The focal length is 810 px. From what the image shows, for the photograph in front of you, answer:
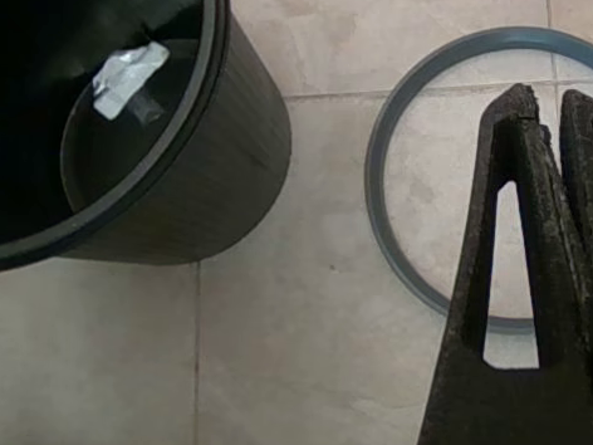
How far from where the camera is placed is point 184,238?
22.99 inches

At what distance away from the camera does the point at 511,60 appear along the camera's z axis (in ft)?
2.171

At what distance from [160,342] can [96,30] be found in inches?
10.09

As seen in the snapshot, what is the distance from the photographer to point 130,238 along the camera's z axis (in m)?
0.517

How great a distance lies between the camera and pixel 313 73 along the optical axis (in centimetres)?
70.6

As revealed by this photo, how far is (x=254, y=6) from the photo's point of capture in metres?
0.724

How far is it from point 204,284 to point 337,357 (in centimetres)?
12.4

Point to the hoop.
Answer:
(376, 170)

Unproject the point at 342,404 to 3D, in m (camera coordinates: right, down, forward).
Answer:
(0.040, 0.143, 0.662)

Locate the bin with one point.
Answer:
[215,194]

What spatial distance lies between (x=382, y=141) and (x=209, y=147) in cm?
23.5

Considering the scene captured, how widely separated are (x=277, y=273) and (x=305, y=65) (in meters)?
0.179

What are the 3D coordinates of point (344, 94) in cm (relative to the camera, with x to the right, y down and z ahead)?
(4.3, -10.9, 69.7)

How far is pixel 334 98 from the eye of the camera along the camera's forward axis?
699mm

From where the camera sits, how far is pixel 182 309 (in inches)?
27.46

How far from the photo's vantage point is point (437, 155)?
0.667m
